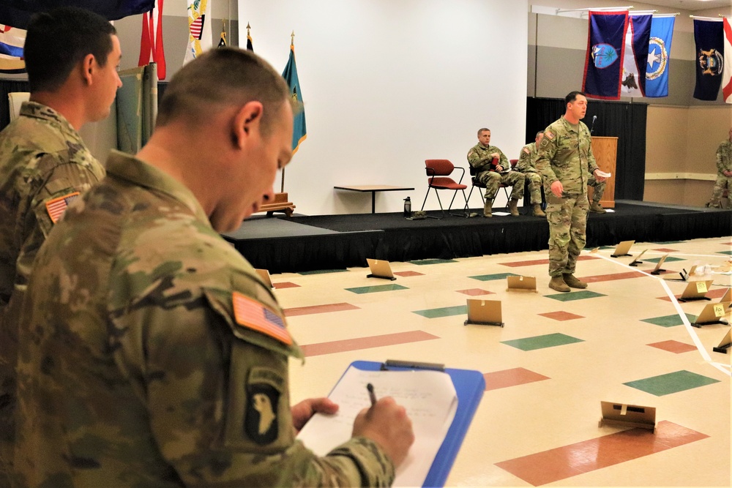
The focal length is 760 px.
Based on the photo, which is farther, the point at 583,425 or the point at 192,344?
the point at 583,425

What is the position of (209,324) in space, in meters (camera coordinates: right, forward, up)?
(-0.15, 0.74, -0.08)

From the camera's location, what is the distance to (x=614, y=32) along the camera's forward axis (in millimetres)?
11312

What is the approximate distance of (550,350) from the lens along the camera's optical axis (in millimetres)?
4293

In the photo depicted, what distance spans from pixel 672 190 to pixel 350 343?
12.8m

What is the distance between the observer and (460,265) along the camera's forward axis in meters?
7.54

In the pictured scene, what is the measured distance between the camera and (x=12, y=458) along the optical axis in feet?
3.66

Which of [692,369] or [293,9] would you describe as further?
[293,9]

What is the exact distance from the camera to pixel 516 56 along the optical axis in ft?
38.2

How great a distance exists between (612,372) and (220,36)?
6.93m

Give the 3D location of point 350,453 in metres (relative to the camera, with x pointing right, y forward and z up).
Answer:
(-0.02, 0.91, -0.25)

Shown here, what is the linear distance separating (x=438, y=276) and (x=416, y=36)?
514 centimetres

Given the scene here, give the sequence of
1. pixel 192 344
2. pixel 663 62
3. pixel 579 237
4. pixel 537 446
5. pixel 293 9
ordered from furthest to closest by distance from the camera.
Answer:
1. pixel 663 62
2. pixel 293 9
3. pixel 579 237
4. pixel 537 446
5. pixel 192 344

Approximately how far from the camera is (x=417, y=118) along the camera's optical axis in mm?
10867

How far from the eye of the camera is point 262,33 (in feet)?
31.0

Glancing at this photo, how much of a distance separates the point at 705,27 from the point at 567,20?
219cm

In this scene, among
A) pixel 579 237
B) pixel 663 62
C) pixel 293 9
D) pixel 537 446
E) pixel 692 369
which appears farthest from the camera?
pixel 663 62

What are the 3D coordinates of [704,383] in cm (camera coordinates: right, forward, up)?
(166, 371, -69)

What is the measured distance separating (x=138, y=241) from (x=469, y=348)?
3.68 meters

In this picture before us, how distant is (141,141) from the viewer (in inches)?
115

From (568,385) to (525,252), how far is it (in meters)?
5.08

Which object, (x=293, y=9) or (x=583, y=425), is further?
(x=293, y=9)

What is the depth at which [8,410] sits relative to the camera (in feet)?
4.74
